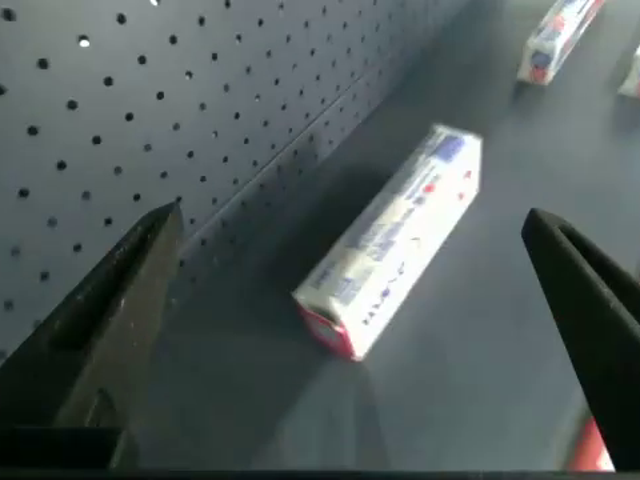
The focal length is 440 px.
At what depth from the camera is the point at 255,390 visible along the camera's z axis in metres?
0.302

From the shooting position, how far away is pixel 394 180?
0.330 meters

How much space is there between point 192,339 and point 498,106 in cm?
38.0

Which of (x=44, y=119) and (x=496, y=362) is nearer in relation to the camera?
(x=44, y=119)

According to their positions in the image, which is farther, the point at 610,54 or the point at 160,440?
the point at 610,54

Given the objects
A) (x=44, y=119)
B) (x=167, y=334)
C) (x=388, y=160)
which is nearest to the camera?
(x=44, y=119)

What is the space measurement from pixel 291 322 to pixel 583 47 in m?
0.460

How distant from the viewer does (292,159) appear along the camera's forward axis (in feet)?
1.337

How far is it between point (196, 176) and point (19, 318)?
0.480ft

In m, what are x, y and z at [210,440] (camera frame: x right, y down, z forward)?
(-0.072, 0.132, 0.283)

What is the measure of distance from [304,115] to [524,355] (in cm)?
26.7

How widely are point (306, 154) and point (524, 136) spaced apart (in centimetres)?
21.4

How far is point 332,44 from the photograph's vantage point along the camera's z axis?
39.5cm

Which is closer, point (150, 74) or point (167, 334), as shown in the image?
point (150, 74)

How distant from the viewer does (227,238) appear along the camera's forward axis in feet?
1.233

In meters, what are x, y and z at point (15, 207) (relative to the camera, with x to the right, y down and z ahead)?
(-0.166, -0.018, 0.235)

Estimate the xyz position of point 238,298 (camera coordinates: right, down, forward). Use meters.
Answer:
(-0.066, 0.047, 0.355)

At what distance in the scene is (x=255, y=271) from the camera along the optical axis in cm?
37.0

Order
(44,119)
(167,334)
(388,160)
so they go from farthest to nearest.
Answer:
(388,160)
(167,334)
(44,119)

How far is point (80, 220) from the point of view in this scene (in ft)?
0.876

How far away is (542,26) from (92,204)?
1.541 ft

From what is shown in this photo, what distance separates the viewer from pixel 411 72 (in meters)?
0.521

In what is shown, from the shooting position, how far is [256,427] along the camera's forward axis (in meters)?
0.284
